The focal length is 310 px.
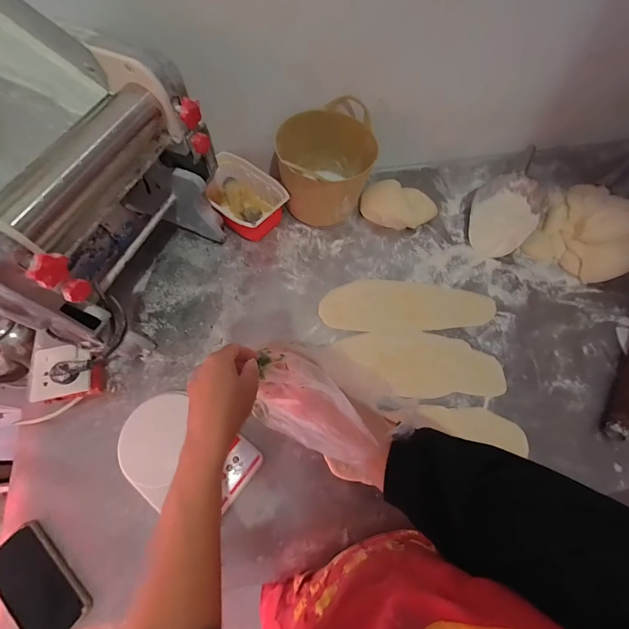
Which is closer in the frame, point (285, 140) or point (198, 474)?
point (198, 474)

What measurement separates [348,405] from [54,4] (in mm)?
766

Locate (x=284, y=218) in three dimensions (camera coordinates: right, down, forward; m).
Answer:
(-0.071, -0.224, 0.724)

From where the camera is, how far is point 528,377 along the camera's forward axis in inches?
23.63

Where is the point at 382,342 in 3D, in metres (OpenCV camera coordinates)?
(0.135, 0.056, 0.611)

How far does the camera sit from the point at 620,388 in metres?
0.596

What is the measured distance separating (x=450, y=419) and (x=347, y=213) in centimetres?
47.7

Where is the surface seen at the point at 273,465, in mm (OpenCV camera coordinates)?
(-69, 252, 519)

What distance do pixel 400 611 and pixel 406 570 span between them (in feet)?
0.318

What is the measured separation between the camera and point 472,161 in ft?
2.651

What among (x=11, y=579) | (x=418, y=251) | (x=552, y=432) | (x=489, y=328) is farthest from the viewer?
(x=418, y=251)

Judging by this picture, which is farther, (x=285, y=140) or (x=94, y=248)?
(x=285, y=140)

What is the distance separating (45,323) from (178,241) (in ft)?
1.154

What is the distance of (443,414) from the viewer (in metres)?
0.546

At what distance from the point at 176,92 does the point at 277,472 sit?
22.83 inches

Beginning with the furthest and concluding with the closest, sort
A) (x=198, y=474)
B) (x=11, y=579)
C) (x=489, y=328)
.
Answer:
(x=489, y=328), (x=11, y=579), (x=198, y=474)

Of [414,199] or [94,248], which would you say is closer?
[94,248]

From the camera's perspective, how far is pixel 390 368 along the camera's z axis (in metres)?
0.598

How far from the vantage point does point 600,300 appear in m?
0.676

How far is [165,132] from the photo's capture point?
0.455 m

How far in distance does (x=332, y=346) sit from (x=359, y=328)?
0.064m

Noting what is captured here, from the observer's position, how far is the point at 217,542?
279 millimetres

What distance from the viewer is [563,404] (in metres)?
0.583
